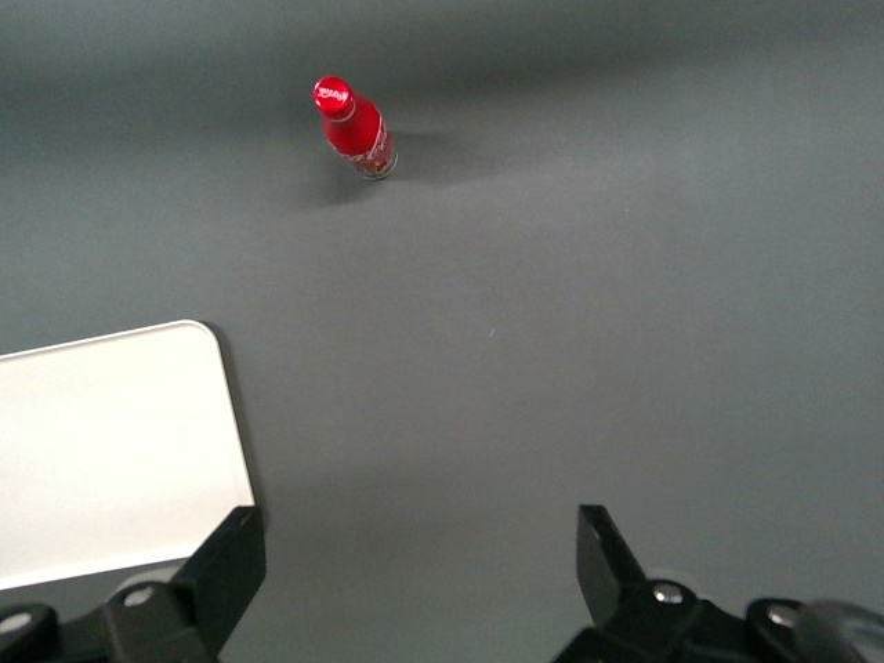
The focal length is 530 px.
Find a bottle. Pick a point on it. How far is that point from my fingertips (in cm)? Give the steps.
Where the fingertips would meet: pixel (415, 515), depth ~ 15.5 cm
Bottle: pixel (354, 127), depth ~ 43.2 cm
Ahead = object depth - fingertip depth = 43.2 - 15.5 = 27.7 cm
Right of the fingertips ~ -6.7 cm
Down from the fingertips ~ -22.0 cm
Distance = sqrt(ahead**2 + right**2 + down**2) = sqrt(27.7**2 + (-6.7)**2 + (-22.0)**2) = 36.0 cm
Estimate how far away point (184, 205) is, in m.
0.587
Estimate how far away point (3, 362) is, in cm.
60.7
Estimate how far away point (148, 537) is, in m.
0.619
